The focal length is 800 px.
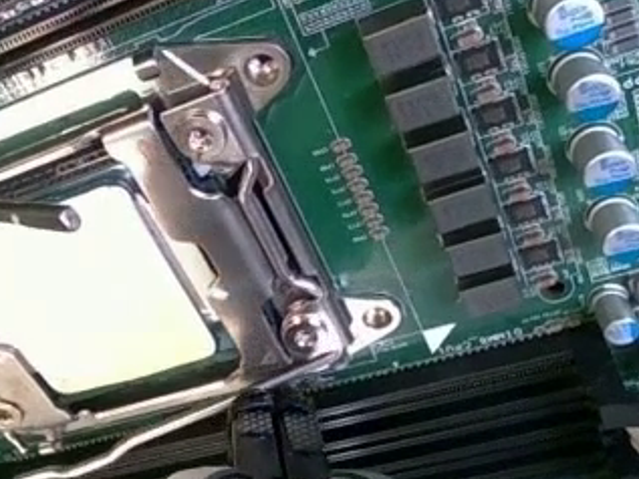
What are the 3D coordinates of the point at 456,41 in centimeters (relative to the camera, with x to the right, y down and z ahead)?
(2.1, -3.0, 12.3)

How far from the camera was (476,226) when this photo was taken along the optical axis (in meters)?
0.139

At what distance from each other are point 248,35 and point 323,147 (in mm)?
24

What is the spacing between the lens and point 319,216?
0.471 ft

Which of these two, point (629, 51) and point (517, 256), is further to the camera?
point (517, 256)

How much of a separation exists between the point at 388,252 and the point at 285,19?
49mm

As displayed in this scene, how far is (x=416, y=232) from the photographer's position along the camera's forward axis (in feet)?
0.480

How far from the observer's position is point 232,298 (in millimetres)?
146

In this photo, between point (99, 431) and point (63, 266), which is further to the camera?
point (99, 431)

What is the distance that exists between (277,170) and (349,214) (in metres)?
0.016

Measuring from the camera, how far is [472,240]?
0.457 ft

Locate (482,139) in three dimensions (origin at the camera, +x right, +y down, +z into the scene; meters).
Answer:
(0.026, -0.017, 0.134)

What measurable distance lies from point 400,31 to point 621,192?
0.168ft

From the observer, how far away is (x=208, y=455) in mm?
180

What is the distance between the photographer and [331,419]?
172 millimetres

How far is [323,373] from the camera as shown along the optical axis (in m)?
0.166

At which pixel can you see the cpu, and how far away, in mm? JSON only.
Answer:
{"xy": [93, 290], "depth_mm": 144}

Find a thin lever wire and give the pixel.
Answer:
(11, 214)
